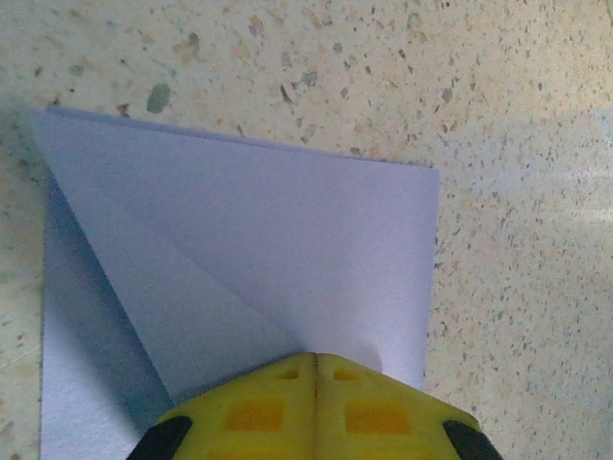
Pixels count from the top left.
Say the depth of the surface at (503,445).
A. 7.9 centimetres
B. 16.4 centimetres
B
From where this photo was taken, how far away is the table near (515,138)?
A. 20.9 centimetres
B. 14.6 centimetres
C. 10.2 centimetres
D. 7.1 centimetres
B
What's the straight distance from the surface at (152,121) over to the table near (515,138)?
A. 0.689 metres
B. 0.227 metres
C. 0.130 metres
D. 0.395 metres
C
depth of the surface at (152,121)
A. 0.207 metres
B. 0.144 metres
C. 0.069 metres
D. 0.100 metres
C
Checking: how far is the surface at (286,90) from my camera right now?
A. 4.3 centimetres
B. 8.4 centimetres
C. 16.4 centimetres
B
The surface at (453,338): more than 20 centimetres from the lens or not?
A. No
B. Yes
A
